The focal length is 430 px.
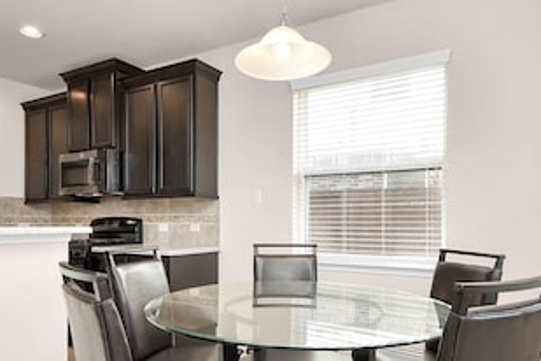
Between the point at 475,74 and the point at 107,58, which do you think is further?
the point at 107,58

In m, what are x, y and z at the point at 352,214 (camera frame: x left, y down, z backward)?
(-0.63, 0.27, -3.18)

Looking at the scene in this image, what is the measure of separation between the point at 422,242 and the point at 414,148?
0.66m

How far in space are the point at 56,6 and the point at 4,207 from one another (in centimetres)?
265

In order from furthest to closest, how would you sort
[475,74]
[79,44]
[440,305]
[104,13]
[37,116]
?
[37,116], [79,44], [104,13], [475,74], [440,305]

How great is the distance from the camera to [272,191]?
3544 millimetres

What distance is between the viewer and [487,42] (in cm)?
272

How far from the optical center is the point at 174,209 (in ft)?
13.8

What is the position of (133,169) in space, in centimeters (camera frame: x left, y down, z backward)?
(128, -8, -411)

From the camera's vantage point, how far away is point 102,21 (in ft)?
11.7

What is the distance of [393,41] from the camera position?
309 centimetres

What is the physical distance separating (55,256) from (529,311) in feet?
7.86

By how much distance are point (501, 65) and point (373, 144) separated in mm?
926

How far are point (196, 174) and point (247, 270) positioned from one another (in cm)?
94

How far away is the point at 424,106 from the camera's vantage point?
294 cm

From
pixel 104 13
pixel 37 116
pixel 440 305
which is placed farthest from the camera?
pixel 37 116

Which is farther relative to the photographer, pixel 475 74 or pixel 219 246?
pixel 219 246

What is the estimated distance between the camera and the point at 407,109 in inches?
118

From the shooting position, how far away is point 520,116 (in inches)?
101

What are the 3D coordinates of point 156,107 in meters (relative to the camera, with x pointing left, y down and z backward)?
(1.02, -0.63, -4.00)

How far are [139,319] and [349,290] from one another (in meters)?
1.09

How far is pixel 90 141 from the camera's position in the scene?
170 inches

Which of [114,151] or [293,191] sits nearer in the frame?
[293,191]
